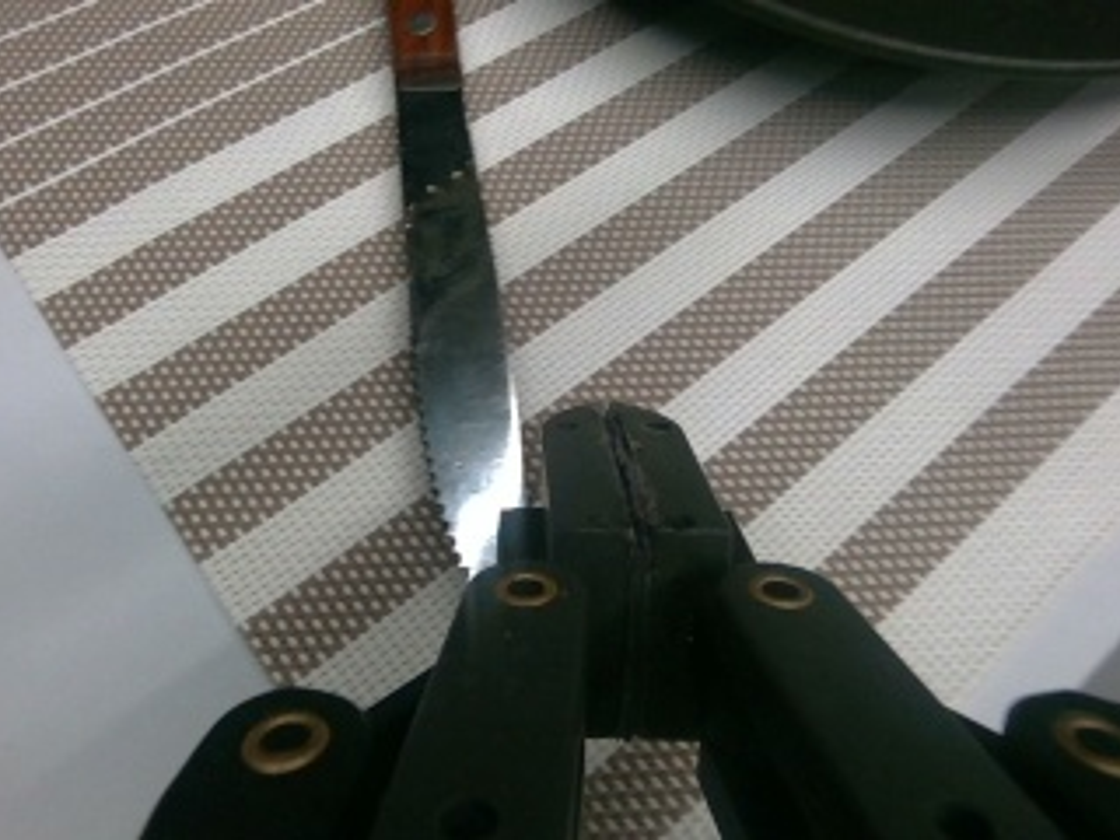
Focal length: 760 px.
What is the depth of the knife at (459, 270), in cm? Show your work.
True size ~ 1.4 cm
Edges: (410, 278), (493, 265)
Size in pixels = sqrt((493 - 410)**2 + (278 - 265)**2) = 84 px
Depth = focal length * true size / size in pixels = 760 * 1.4 / 84 = 12.7 cm
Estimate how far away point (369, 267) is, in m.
0.132
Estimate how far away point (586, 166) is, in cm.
14.4
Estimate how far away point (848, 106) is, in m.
0.153
